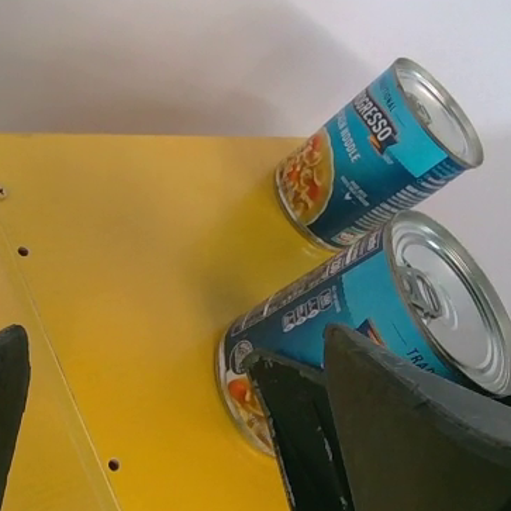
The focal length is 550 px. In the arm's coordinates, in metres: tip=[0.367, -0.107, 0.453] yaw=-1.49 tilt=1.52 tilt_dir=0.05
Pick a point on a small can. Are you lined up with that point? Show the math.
Small can: at (401, 138)
Going straight down, the gripper lands at: (37, 440)
Offset right in the picture ≈ 0.159 m
Offset up in the picture ≈ 0.184 m
Picture right, in the arm's axes = (cos(yaw), sin(yaw)) = (cos(-1.49), sin(-1.49)) = (0.081, -0.997)
Picture up, in the arm's axes = (-sin(yaw), cos(yaw)) = (0.997, 0.081)
Move = offset right · picture right + offset up · picture up = 0.159 · (0.081, -0.997) + 0.184 · (0.997, 0.081) = (0.196, -0.144) m
Target = tip + move = (0.367, -0.107) + (0.196, -0.144) = (0.563, -0.251) m
Distance to move = √(0.196² + (-0.144)²) = 0.243 m
Lined up (within 0.02 m)? 0.243 ≥ 0.02, so no
